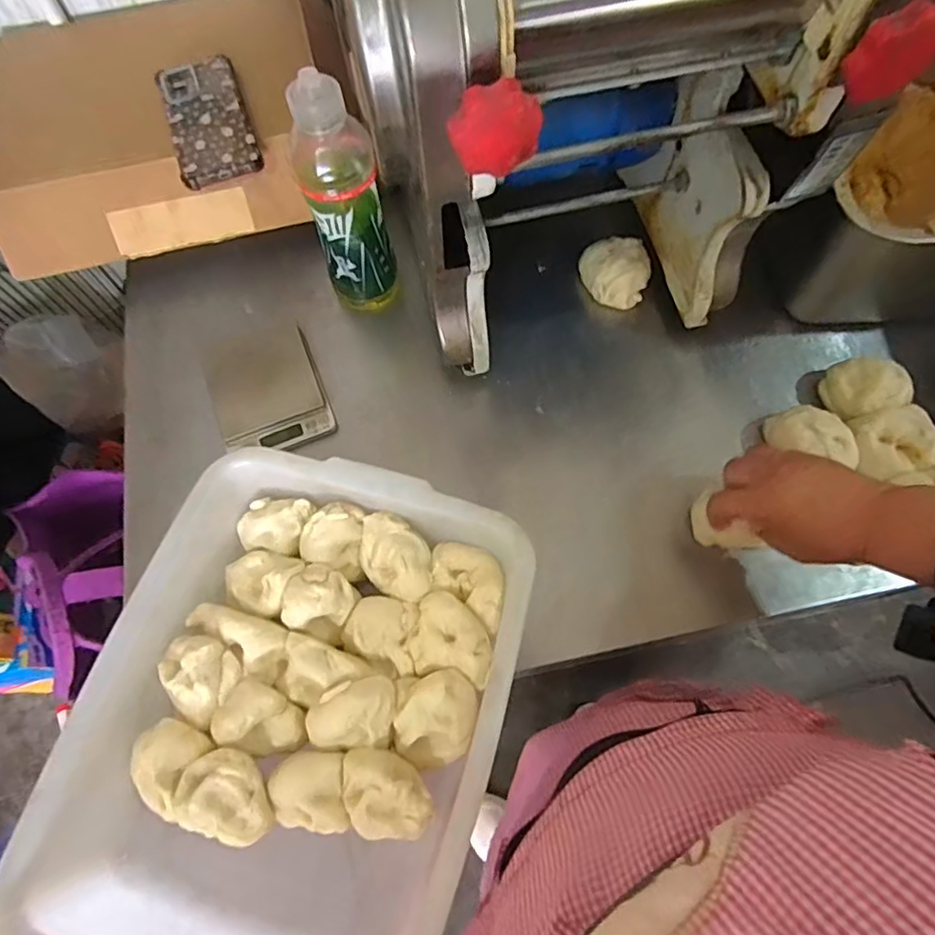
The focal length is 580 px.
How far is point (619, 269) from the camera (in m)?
0.586
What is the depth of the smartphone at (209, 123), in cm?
59.2
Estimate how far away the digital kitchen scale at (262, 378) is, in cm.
58.2
